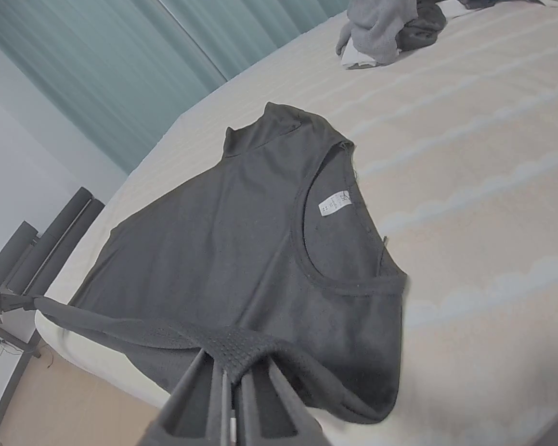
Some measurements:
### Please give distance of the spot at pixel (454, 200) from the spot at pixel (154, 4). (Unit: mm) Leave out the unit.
1932

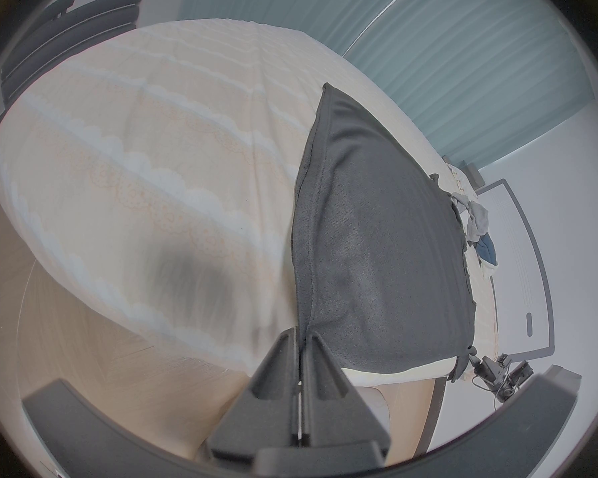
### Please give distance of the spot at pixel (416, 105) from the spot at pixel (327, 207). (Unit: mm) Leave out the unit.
1712

